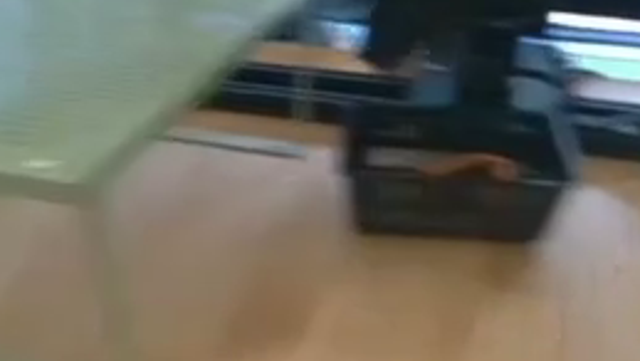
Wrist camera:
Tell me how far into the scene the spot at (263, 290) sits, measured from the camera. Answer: 49 centimetres
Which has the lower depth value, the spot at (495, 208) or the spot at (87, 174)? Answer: The spot at (87, 174)
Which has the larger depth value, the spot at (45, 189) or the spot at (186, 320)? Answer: The spot at (186, 320)
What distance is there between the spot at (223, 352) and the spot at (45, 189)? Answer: 15 centimetres
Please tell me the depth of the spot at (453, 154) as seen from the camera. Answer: 61 centimetres
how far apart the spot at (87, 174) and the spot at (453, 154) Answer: 34 centimetres
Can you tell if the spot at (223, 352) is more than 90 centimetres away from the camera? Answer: No
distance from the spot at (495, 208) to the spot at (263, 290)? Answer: 16 centimetres
